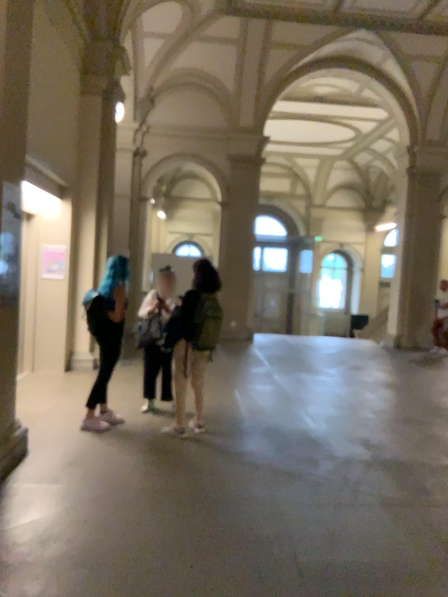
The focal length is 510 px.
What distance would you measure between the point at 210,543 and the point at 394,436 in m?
2.70

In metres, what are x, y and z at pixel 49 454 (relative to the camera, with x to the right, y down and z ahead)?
(-1.39, 1.25, 4.00)

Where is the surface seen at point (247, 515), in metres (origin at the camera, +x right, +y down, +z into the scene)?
(0.14, 1.40, 3.23)

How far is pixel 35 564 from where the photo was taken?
2.54 m

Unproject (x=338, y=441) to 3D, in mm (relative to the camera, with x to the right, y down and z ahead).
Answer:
(1061, 1348, 4734)

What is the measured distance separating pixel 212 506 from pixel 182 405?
5.22ft

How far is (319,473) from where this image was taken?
156 inches

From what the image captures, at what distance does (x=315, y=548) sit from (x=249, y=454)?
1.45m

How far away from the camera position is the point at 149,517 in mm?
3115

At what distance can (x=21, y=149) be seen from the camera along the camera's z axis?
12.0 feet

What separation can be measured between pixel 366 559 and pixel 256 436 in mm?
2034

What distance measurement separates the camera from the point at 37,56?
4867mm

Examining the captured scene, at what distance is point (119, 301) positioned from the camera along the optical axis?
15.5 ft

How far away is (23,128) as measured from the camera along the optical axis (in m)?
3.66

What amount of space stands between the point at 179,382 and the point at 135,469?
43.8 inches

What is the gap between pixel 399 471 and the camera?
13.4 ft

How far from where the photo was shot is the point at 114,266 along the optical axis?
4820 mm
